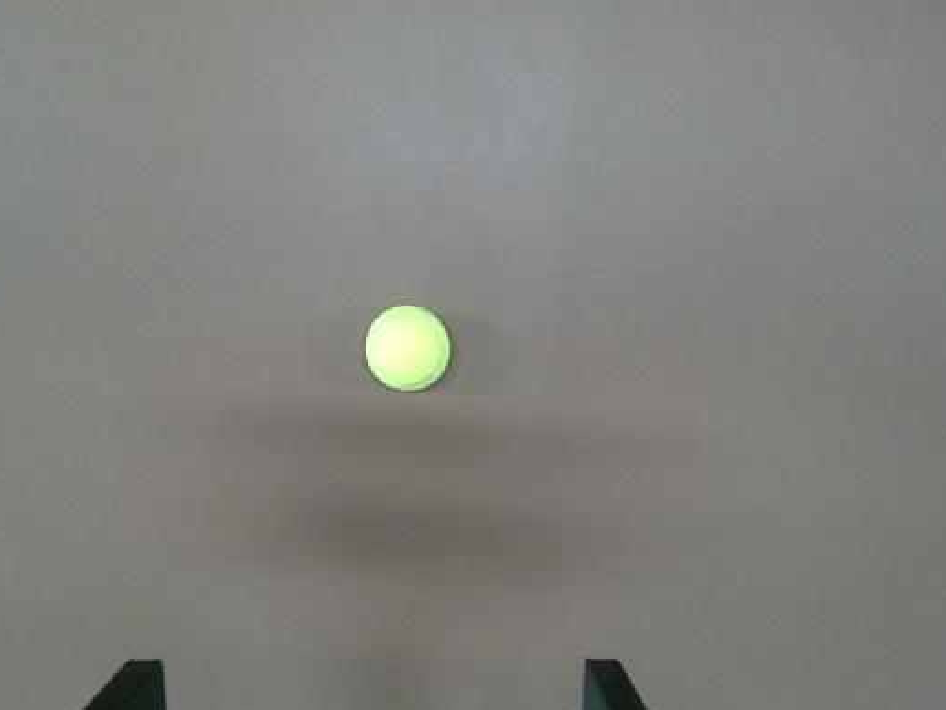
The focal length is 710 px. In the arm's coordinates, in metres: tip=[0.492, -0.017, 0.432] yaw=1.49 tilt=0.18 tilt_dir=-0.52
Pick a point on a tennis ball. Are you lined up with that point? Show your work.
Tennis ball: at (408, 348)
Going straight down, the gripper lands at: (445, 359)
Error right in the picture ≈ -0.027 m
Error up in the picture ≈ 0.011 m
Picture right, in the arm's axes = (cos(yaw), sin(yaw)) = (cos(1.49), sin(1.49)) = (0.081, 0.997)
Picture up, in the arm's axes = (-sin(yaw), cos(yaw)) = (-0.997, 0.081)
Move = error right × picture right + error up × picture up = -0.027 × (0.081, 0.997) + 0.011 × (-0.997, 0.081) = (-0.013, -0.026) m
Target = tip + move = (0.492, -0.017) + (-0.013, -0.026) = (0.479, -0.043) m
Length of the move = √((-0.013)² + (-0.026)²) = 0.029 m
Lined up (within 0.02 m)? 0.029 ≥ 0.02, so no
